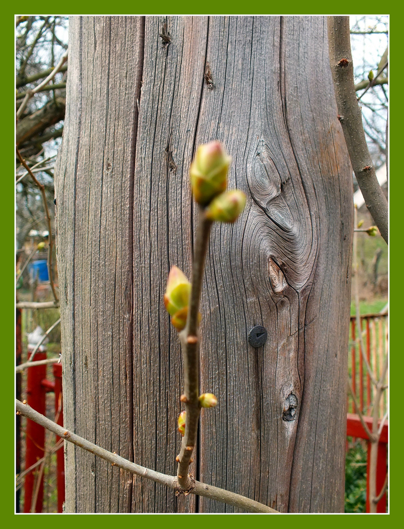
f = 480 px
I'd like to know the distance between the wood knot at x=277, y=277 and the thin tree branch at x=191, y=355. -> roughly 14.9 cm
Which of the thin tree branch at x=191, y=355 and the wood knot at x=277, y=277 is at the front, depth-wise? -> the thin tree branch
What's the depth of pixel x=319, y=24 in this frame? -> roughly 31.7 cm
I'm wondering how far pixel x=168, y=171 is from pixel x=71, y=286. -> roughly 10.0 cm
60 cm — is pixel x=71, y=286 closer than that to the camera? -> yes
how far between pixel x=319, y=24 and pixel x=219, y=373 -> roughly 23.5 cm
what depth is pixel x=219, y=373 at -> roughly 29.0 cm
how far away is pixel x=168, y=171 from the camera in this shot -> roughly 29.2 cm
